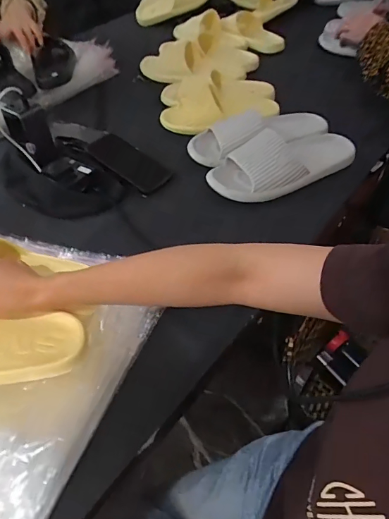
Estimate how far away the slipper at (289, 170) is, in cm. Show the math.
Opposite edges: (217, 193), (342, 136)
True size across the view ≈ 24.5 cm
Size in pixels = √((342 − 217)² + (193 − 136)²) = 137 px
Focal length ≈ 400 px
Distance from the camera = focal length × true size ÷ size in pixels = 400 × 24.5 ÷ 137 = 71.5 cm
